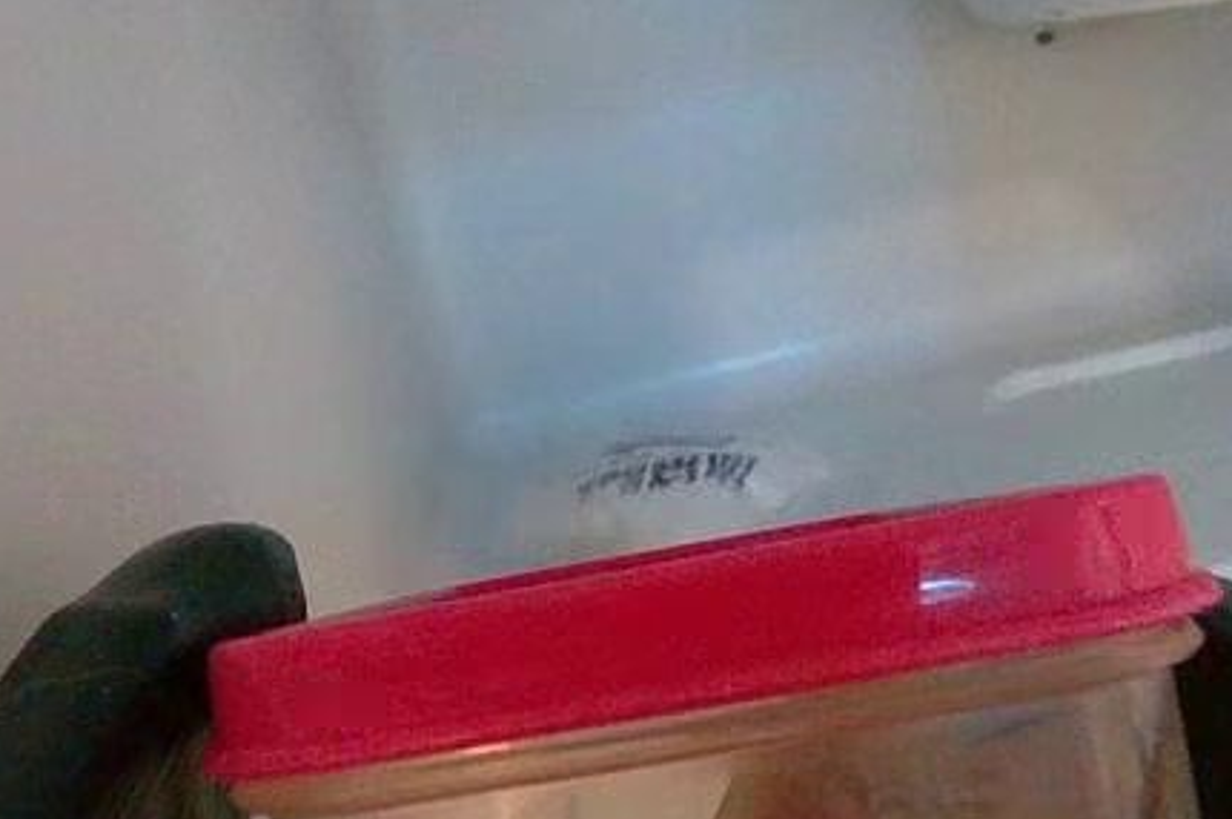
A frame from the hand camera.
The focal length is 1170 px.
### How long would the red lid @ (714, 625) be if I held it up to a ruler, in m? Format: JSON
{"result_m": 0.059}

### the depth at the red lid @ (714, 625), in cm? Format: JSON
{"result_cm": 6.2}

